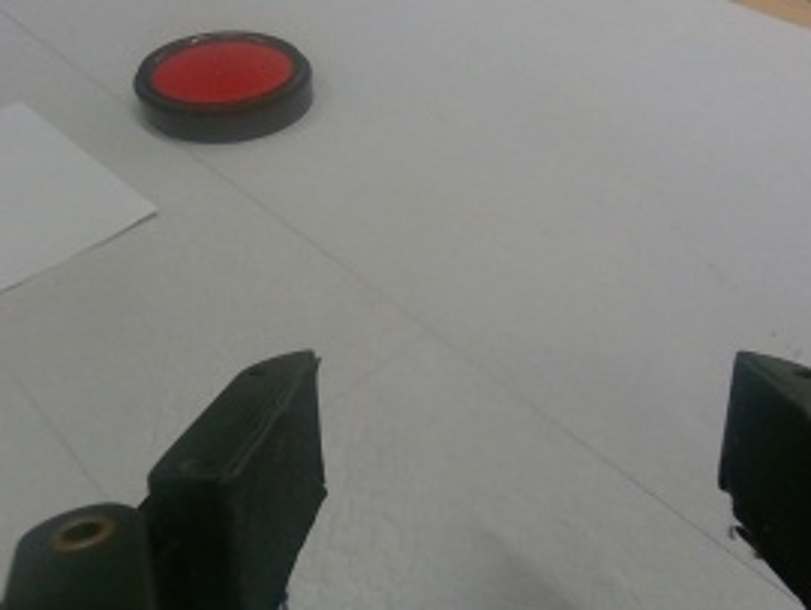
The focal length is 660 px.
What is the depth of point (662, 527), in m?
0.15
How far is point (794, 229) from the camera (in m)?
0.23
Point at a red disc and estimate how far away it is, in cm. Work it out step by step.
Position in the image: (223, 70)
Endpoints: (154, 72), (289, 72)
Span in the image = 289 - 154 = 135 px
Actual span ~ 5.4 cm
Distance = focal length * actual span / span in the image = 660 * 5.4 / 135 = 26.4 cm
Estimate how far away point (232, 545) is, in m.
0.07
